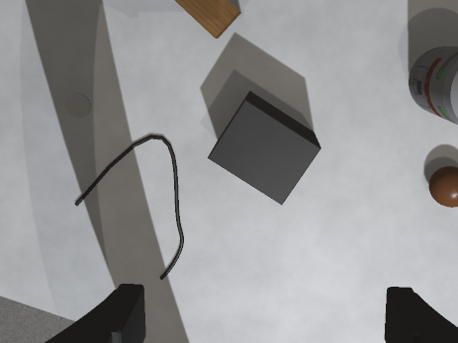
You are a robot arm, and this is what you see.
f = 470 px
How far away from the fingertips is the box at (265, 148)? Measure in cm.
Close to 26.6 cm.
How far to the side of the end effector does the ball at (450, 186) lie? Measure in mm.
About 173 mm to the right.
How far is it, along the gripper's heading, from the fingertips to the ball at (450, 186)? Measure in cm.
Estimated 30.0 cm.
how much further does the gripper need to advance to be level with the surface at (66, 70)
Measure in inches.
About 13.5 in.
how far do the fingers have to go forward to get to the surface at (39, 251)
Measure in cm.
34.6 cm forward.
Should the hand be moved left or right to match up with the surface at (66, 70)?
For the surface at (66, 70), it's left.
